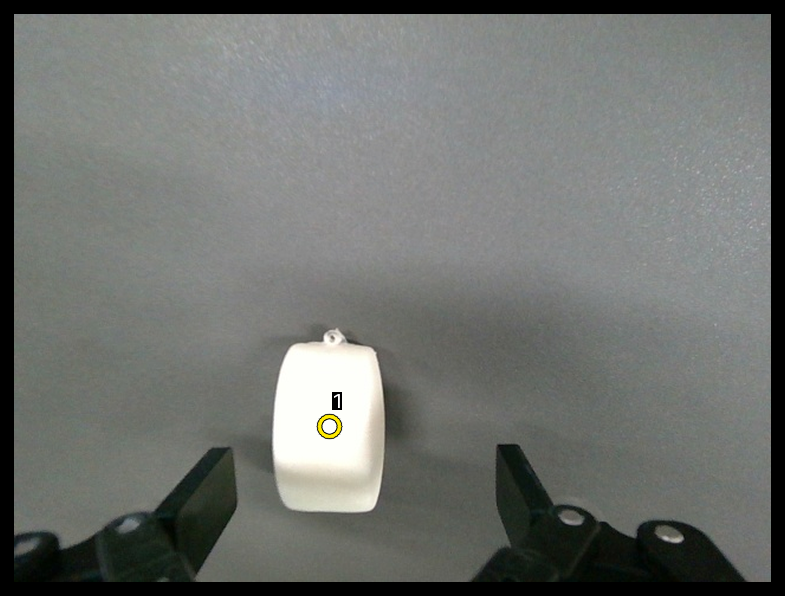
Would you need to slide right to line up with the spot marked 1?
No.
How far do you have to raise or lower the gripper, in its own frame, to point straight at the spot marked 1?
It's 0.023m up.
